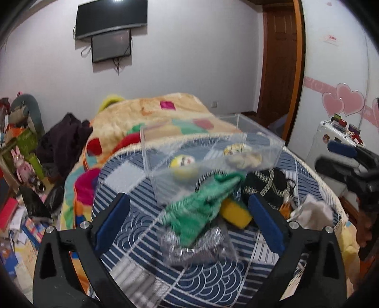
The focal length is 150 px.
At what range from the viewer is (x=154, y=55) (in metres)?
1.224

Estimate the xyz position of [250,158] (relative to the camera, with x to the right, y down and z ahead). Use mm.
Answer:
(100, 8, 227)

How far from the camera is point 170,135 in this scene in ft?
1.319

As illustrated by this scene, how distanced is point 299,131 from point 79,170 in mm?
1634

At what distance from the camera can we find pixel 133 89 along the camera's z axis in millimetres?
1340

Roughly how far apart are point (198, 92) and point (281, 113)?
1.240m

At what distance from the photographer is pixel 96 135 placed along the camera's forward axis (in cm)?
56.9

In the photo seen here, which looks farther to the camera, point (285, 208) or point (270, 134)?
point (270, 134)

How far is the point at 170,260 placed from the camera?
13.0 centimetres

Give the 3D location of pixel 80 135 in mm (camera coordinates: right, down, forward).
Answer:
(-523, -87, 548)

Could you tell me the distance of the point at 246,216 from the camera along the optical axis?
169mm

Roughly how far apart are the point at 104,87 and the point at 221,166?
1.487 m

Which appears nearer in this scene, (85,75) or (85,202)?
(85,202)

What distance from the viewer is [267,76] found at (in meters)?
1.766

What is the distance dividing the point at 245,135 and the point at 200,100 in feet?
5.096

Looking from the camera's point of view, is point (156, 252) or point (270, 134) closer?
point (156, 252)

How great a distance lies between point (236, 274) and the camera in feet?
0.407
